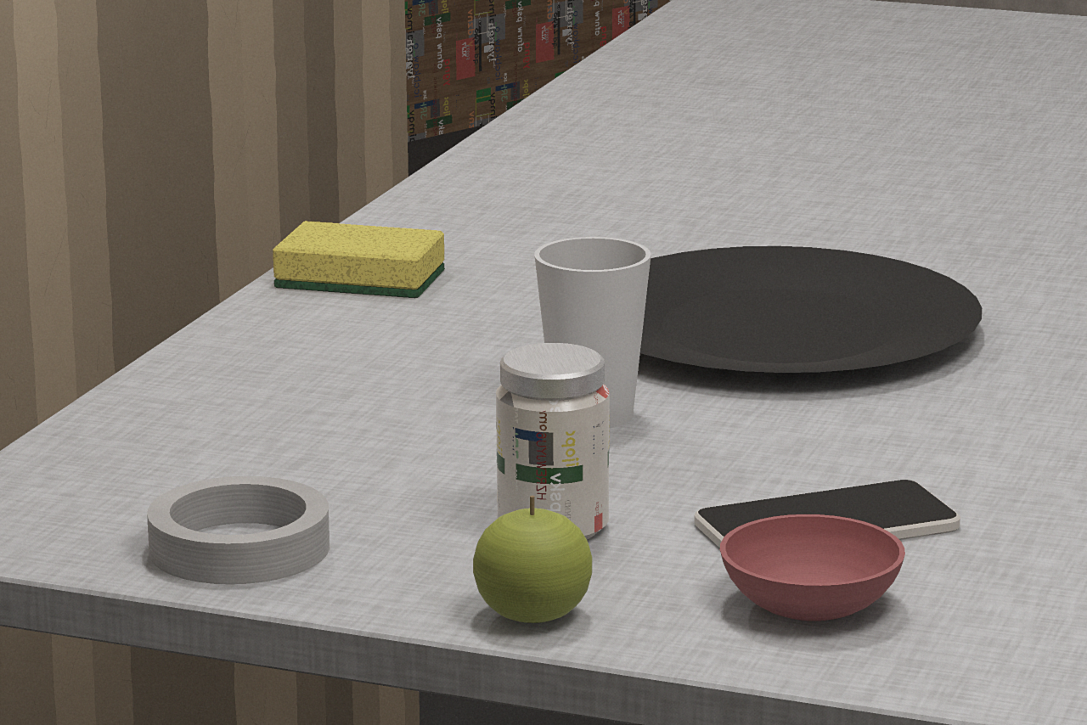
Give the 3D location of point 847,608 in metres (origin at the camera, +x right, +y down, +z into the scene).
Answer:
(0.158, 0.128, 1.668)

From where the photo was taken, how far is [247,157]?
9.673 feet

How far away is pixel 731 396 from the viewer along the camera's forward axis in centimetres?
202.0

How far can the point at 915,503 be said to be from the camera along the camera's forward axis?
1.824 metres

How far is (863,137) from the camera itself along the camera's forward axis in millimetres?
2602

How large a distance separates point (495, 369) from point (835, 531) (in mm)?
390

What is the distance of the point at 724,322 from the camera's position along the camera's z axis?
2.146m

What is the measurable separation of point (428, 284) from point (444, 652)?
1.978 ft

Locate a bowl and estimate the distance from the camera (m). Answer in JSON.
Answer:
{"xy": [812, 564], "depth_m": 1.738}

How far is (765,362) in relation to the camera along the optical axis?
6.786ft

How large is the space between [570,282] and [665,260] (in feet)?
1.043

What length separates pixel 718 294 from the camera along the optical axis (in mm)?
2203

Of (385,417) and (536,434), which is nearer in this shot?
(536,434)

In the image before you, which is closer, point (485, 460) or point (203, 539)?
point (203, 539)

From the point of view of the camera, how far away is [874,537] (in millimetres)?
1726

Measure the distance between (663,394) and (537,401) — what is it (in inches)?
10.81

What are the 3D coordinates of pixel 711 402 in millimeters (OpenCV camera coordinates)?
(105, 25, 2008)

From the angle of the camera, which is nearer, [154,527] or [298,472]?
[154,527]
